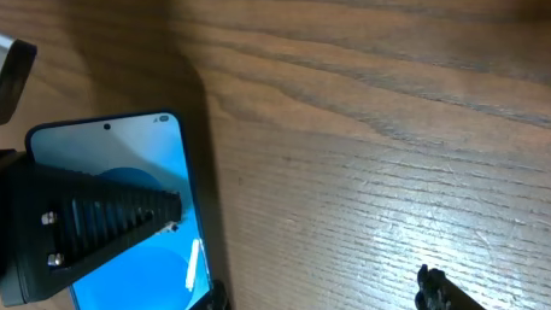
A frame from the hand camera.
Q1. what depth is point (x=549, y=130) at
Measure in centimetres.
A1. 13.7 centimetres

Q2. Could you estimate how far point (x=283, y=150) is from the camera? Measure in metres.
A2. 0.210 metres

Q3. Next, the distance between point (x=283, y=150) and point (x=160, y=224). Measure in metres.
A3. 0.079 metres

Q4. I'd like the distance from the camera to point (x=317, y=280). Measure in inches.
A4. 8.6 inches

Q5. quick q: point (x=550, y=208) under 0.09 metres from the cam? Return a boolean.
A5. false

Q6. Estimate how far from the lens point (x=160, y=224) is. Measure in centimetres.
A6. 21.9 centimetres

